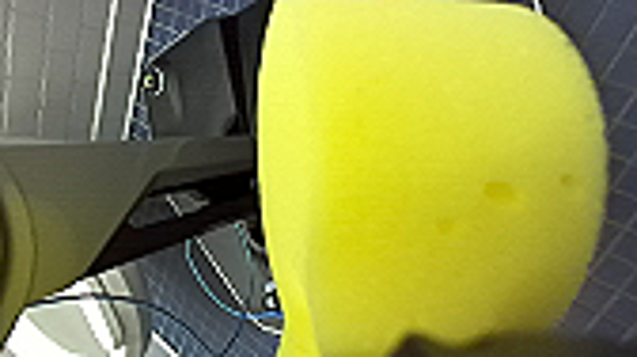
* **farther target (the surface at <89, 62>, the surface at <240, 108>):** the surface at <89, 62>
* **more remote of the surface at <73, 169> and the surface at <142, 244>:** the surface at <142, 244>
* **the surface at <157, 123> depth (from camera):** 65.2 cm
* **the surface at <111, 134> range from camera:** 115.7 cm
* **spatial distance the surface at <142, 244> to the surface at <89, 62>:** 113.0 cm
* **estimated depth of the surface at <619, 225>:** 55.4 cm
